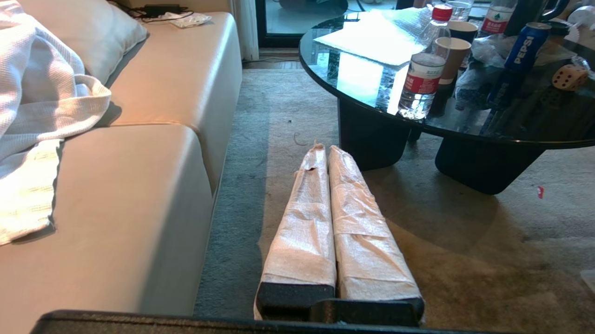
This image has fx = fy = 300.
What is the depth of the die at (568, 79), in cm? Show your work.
Physical size ≈ 6.2 cm
Endpoints: (565, 90), (574, 65)
Apparent size = √((574 - 565)² + (90 - 65)²) = 27 px
Depth = focal length · physical size / apparent size = 300 · 6.2 / 27 = 68.9 cm
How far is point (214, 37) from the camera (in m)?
1.01
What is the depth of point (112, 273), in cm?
37.5
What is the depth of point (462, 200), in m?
1.07
